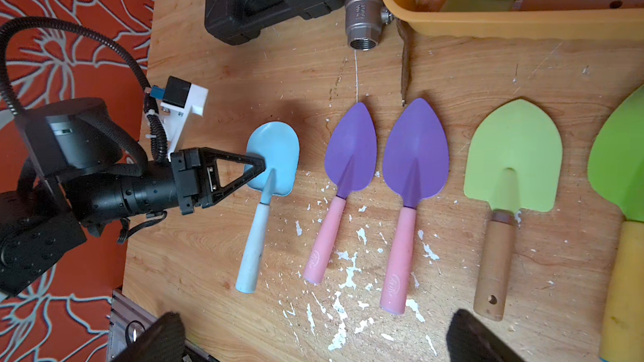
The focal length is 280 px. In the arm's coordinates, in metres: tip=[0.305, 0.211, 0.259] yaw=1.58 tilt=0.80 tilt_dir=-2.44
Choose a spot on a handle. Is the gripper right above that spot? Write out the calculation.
Handle: at (628, 324)
Where the gripper would land: (443, 244)
Gap right in the picture ~ 0.126 m
Gap up in the picture ~ -0.039 m
Picture right, in the arm's axes = (cos(yaw), sin(yaw)) = (cos(1.58), sin(1.58)) = (-0.009, 1.000)
Picture up, in the arm's axes = (-sin(yaw), cos(yaw)) = (-1.000, -0.009)
Move = gap right * picture right + gap up * picture up = 0.126 * (-0.009, 1.000) + (-0.039) * (-1.000, -0.009) = (0.038, 0.126) m
Target = tip + move = (0.305, 0.211) + (0.038, 0.126) = (0.343, 0.337) m
Distance to move = sqrt(0.038**2 + 0.126**2) = 0.132 m
Lined up (within 0.02 m)? 0.132 >= 0.02, so no
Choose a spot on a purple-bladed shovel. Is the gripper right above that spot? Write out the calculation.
Purple-bladed shovel: at (417, 151)
Where the gripper would land: (443, 244)
Gap right in the picture ~ -0.021 m
Gap up in the picture ~ 0.094 m
Picture right, in the arm's axes = (cos(yaw), sin(yaw)) = (cos(1.58), sin(1.58)) = (-0.009, 1.000)
Picture up, in the arm's axes = (-sin(yaw), cos(yaw)) = (-1.000, -0.009)
Move = gap right * picture right + gap up * picture up = -0.021 * (-0.009, 1.000) + 0.094 * (-1.000, -0.009) = (-0.094, -0.022) m
Target = tip + move = (0.305, 0.211) + (-0.094, -0.022) = (0.211, 0.189) m
Distance to move = sqrt((-0.094)**2 + (-0.022)**2) = 0.097 m
Lined up (within 0.02 m)? 0.097 >= 0.02, so no
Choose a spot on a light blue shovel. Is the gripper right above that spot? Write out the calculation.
Light blue shovel: at (273, 143)
Where the gripper would land: (443, 244)
Gap right in the picture ~ -0.194 m
Gap up in the picture ~ 0.113 m
Picture right, in the arm's axes = (cos(yaw), sin(yaw)) = (cos(1.58), sin(1.58)) = (-0.009, 1.000)
Picture up, in the arm's axes = (-sin(yaw), cos(yaw)) = (-1.000, -0.009)
Move = gap right * picture right + gap up * picture up = -0.194 * (-0.009, 1.000) + 0.113 * (-1.000, -0.009) = (-0.111, -0.195) m
Target = tip + move = (0.305, 0.211) + (-0.111, -0.195) = (0.194, 0.016) m
Distance to move = sqrt((-0.111)**2 + (-0.195)**2) = 0.224 m
Lined up (within 0.02 m)? 0.224 >= 0.02, so no
